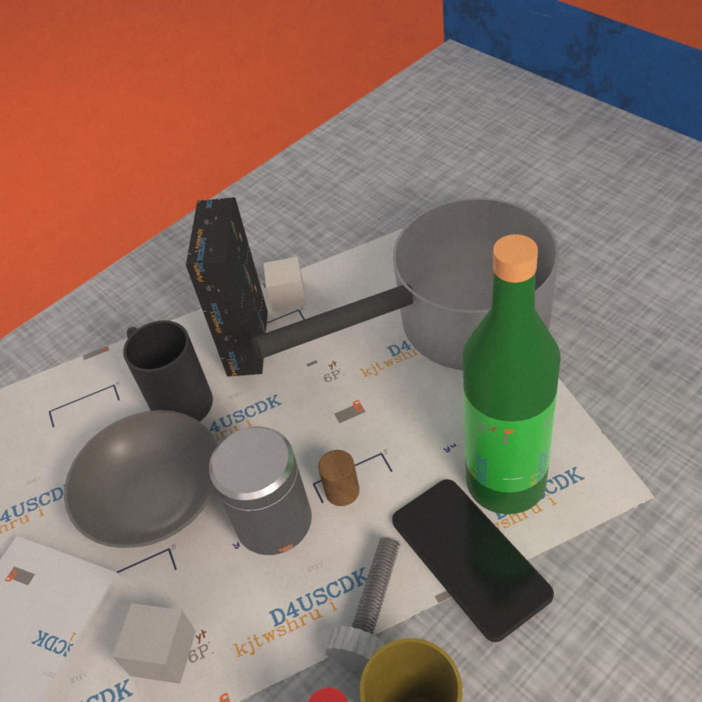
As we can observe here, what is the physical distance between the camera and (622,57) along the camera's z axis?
3.631ft

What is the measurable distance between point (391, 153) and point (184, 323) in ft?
1.243

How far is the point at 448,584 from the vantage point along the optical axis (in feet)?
2.441

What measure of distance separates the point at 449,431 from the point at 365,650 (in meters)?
0.253

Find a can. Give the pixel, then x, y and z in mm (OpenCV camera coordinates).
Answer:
[261, 490], at (-74, 116, 709)

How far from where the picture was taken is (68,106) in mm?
2477

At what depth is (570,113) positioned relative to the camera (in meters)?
1.167

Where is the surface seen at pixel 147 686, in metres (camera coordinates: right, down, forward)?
(-0.174, 0.286, 0.726)

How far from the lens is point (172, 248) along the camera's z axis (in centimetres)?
108.4

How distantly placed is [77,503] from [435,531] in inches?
13.52

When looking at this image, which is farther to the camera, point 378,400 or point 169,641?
point 378,400

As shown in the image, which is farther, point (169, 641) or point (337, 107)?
point (337, 107)

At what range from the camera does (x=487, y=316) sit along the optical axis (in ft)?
2.103

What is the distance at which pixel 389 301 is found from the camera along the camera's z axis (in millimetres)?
848

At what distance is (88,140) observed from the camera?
2.353 m

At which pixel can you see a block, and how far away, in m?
[154, 643], 0.701 m

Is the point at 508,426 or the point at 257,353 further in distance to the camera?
the point at 257,353

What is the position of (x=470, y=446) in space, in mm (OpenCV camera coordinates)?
(104, 83, 741)

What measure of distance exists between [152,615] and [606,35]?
893mm
